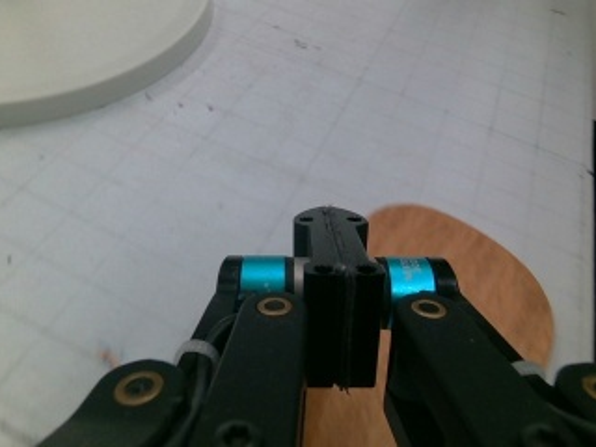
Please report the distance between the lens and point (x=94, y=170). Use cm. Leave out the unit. 16.0
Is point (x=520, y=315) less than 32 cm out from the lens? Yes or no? Yes
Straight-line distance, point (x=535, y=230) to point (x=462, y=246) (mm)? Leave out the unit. 40
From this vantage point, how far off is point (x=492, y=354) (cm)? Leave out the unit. 5.5
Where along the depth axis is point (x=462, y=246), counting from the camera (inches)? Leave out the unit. 6.2
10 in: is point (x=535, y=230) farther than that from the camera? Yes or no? No
